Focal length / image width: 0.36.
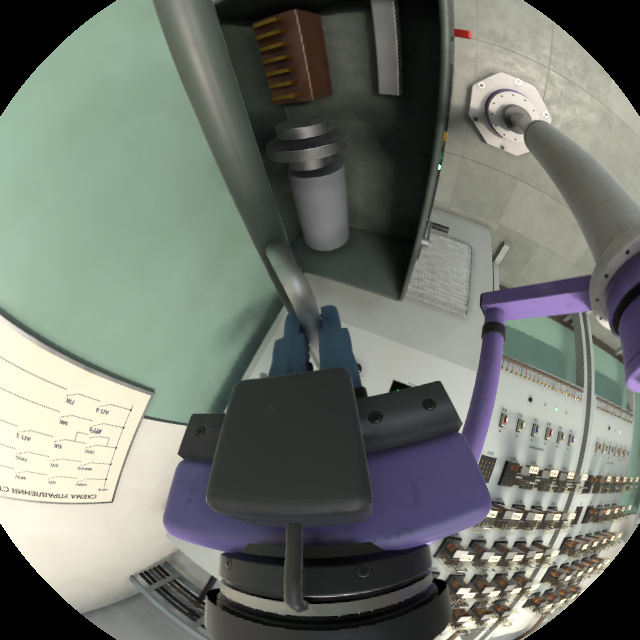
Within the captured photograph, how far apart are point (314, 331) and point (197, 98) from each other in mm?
130

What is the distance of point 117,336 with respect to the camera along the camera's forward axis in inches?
15.10

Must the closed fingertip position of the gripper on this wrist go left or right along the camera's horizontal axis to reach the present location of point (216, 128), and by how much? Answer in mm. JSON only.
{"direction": "left", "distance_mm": 35}

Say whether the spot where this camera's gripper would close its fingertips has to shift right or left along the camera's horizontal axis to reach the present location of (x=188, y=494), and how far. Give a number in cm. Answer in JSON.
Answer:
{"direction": "left", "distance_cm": 3.6}

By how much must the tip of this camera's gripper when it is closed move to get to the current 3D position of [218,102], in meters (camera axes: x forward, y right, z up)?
(-0.109, -0.033, 0.082)

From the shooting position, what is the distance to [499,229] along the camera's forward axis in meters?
0.917

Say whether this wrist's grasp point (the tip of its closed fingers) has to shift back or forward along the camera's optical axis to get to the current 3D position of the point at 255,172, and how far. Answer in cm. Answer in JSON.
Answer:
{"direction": "back", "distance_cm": 7.6}

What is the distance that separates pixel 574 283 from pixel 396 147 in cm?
46.3

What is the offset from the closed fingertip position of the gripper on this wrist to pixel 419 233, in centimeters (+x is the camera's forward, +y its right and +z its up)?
(20.1, 18.0, 15.7)

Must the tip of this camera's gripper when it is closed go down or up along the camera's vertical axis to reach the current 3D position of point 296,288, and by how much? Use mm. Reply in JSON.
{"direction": "up", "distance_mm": 19}

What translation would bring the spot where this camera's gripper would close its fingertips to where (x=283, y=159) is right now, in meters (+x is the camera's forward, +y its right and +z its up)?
(0.211, -0.068, 0.319)

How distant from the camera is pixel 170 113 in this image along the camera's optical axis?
0.898 ft

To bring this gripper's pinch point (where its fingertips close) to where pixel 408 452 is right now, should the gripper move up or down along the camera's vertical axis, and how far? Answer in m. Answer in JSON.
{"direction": "down", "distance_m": 0.032}

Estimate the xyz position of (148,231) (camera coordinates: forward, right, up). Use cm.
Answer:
(38.4, -38.4, 19.8)

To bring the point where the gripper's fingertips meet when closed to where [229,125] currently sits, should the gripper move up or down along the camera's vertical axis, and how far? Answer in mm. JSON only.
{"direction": "up", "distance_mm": 77}

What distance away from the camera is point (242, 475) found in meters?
0.034

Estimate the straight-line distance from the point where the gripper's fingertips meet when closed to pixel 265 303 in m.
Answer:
0.836

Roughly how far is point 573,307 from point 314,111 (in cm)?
64.5

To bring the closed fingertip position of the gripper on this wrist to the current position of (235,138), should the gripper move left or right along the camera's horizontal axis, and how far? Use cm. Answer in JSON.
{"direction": "left", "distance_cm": 2.9}

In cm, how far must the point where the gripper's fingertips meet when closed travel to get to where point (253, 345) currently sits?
87.7
